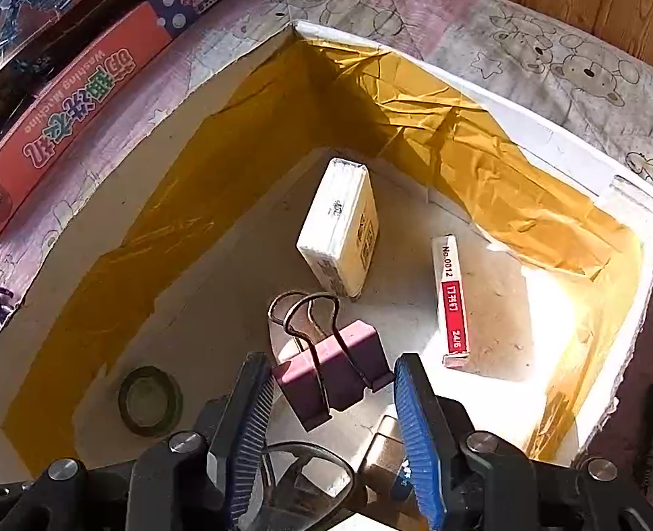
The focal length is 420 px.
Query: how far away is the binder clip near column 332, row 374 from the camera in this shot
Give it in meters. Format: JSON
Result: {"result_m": 0.118}
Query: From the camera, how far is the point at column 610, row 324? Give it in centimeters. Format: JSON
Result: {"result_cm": 15.2}
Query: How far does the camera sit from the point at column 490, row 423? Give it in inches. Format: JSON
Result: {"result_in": 8.5}
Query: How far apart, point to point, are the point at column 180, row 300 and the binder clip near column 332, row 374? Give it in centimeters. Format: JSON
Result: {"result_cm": 18.5}
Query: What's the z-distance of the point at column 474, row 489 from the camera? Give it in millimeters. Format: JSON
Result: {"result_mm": 69}
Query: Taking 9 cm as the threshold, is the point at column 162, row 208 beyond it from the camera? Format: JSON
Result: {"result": true}
